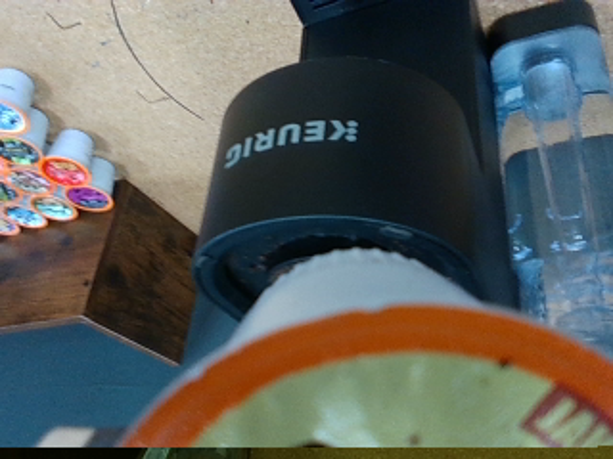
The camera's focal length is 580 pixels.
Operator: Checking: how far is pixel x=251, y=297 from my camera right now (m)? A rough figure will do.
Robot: That's 0.28 m.
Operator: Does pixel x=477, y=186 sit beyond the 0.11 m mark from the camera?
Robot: Yes.
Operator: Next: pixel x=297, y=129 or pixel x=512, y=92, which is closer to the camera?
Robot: It's pixel x=297, y=129.
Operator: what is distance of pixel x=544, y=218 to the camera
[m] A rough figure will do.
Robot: Approximately 0.36 m.
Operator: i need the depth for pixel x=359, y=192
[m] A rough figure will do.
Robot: Approximately 0.20 m.
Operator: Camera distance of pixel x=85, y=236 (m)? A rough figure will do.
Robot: I'd say 0.65 m.
